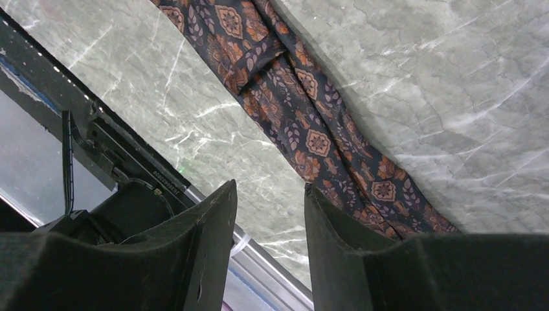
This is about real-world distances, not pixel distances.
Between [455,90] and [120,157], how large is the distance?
31.6 cm

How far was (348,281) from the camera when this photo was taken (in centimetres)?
5.3

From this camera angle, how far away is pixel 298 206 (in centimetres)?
23.9

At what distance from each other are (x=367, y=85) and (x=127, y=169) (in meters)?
0.274

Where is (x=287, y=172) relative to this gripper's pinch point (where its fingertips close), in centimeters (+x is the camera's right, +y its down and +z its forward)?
(1.2, -0.4, 7.4)

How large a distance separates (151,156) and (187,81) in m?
0.113

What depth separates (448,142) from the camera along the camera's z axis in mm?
159

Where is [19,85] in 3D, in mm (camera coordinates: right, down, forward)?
(-291, -77, 312)

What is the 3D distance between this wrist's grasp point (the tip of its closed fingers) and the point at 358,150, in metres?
0.064

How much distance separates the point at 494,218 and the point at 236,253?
0.247 m

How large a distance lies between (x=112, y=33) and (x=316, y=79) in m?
0.174

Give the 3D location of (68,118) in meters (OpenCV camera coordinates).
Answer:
(-0.218, -0.037, 0.287)

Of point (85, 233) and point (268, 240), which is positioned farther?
point (268, 240)

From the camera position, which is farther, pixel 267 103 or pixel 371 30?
pixel 267 103

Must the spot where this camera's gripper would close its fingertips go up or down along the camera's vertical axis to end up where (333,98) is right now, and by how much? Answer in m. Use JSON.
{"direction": "up", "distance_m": 0.051}

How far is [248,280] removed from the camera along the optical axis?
349 millimetres

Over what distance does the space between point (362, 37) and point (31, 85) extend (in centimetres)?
36.2

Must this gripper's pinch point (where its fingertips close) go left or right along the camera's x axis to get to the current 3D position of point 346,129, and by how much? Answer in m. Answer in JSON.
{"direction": "right", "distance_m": 0.046}

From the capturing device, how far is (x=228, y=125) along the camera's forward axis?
22.2 cm

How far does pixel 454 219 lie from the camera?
18.4 centimetres

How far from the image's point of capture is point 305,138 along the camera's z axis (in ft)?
0.609

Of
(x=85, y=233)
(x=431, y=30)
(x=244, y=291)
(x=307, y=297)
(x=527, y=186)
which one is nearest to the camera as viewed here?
(x=431, y=30)

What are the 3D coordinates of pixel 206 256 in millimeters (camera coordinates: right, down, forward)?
(-23, 32, 87)

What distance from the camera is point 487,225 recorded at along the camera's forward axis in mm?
176

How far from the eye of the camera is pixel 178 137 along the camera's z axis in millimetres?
256

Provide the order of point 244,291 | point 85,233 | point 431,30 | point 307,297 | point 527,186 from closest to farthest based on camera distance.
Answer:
point 431,30 → point 527,186 → point 85,233 → point 307,297 → point 244,291
